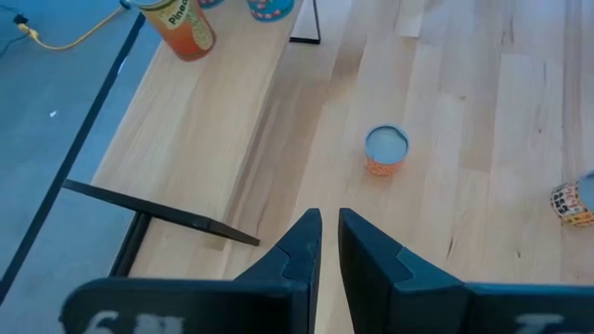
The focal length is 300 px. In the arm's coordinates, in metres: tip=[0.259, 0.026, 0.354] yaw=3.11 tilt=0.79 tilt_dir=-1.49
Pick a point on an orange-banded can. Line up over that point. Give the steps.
Orange-banded can: at (176, 17)
Going straight down, the gripper lands at: (336, 287)
Offset right in the picture ≈ -0.176 m
Offset up in the picture ≈ 0.296 m
Picture right, in the arm's axes = (cos(yaw), sin(yaw)) = (cos(3.11), sin(3.11)) = (-1.000, 0.032)
Picture up, in the arm's axes = (-sin(yaw), cos(yaw)) = (-0.032, -1.000)
Move = offset right × picture right + offset up × picture up = -0.176 × (-1.000, 0.032) + 0.296 × (-0.032, -1.000) = (0.167, -0.302) m
Goal = tip + move = (0.259, 0.026) + (0.167, -0.302) = (0.426, -0.276) m
Distance to move = √(0.167² + (-0.302)²) = 0.345 m
Lined up before the move (within 0.02 m)? 0.345 ≥ 0.02, so no
